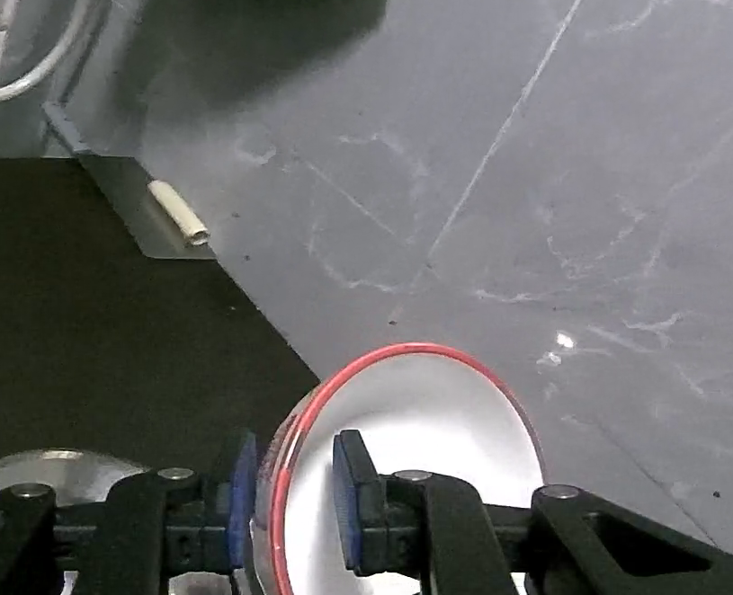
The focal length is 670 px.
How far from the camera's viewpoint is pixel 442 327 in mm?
496

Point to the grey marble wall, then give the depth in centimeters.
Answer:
(695, 72), 35.7 centimeters

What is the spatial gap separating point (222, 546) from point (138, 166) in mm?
663

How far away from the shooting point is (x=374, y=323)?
1.757 feet

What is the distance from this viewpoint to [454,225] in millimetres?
480

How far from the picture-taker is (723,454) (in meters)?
0.372

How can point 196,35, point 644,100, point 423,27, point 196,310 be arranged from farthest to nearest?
1. point 196,35
2. point 196,310
3. point 423,27
4. point 644,100

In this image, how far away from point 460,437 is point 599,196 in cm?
27.1

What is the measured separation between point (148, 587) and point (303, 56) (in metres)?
0.539

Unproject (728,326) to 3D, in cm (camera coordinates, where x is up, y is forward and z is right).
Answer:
(-1.8, 36.6, 22.2)

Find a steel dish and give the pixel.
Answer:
[57,472]

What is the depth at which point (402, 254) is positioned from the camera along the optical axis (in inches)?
20.14

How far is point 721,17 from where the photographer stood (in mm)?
341

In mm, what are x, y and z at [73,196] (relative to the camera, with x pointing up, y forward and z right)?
(99, 604, -285)

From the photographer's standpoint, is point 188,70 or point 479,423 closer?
point 479,423

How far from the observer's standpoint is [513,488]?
0.617 feet

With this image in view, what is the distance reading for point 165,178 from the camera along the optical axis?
0.683 meters

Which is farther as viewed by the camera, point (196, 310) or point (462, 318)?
point (196, 310)

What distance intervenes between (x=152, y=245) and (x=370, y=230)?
0.215 metres
